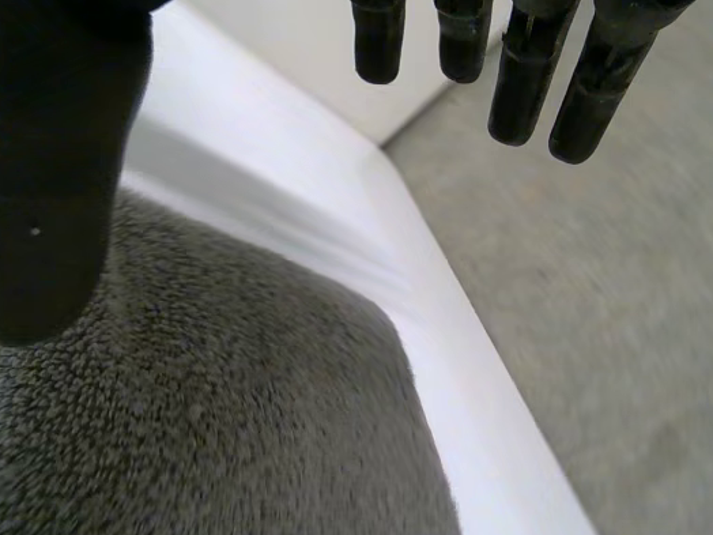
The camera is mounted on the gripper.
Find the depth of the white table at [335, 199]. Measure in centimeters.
58.9 cm.
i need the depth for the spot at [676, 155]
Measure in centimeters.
60.3 cm.
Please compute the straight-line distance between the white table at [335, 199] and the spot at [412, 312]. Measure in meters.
0.151 m.
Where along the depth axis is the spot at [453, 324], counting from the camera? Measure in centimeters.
61.1 cm.
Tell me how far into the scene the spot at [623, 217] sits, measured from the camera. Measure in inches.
24.5 in.
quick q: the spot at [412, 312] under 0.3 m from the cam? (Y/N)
N.
